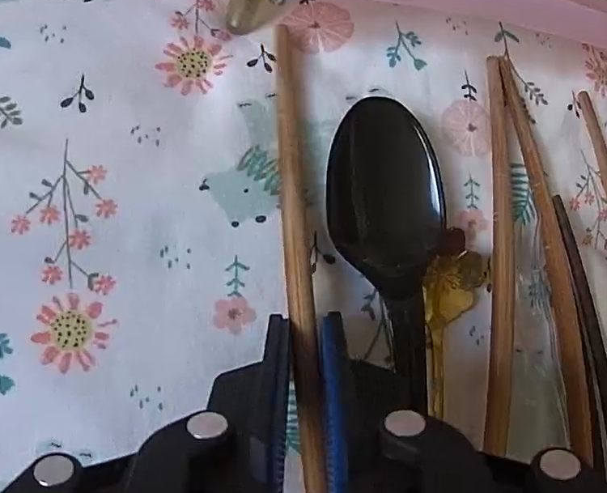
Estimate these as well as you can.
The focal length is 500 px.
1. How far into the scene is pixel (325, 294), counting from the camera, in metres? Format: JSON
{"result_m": 0.138}
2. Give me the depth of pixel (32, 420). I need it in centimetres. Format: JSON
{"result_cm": 11.1}
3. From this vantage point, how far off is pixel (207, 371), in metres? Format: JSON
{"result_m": 0.126}
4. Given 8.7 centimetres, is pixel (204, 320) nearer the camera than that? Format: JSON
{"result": false}
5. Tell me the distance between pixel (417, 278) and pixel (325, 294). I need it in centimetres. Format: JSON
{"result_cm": 2.5}
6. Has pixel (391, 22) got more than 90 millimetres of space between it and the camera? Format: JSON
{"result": true}
